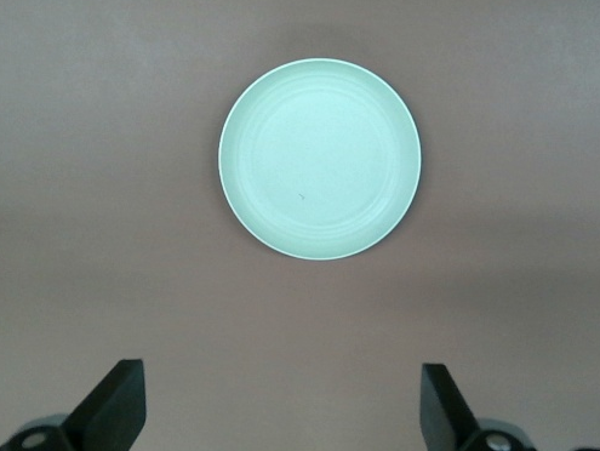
[request] how far away is pixel (462, 240) from pixel (120, 190)
Measure in millimetres. No need to be exact.
[reply] 412
[request] From the camera, how far is pixel (50, 217) (millimetres)? No need to be exact.
[reply] 582
[request] Pixel (335, 369) is how far from the camera (millimetres)? No need to be exact.
[reply] 597
[request] Please give distance of pixel (50, 217) from pixel (143, 343). Measure in millimetres. No need to be exact.
[reply] 194
[request] Depth estimate for pixel (504, 229), please. Measure in millimetres. No need to be exact.
[reply] 543
[request] Less than 350 mm from the camera: is that where pixel (462, 240) is? (Y/N)
[reply] N.
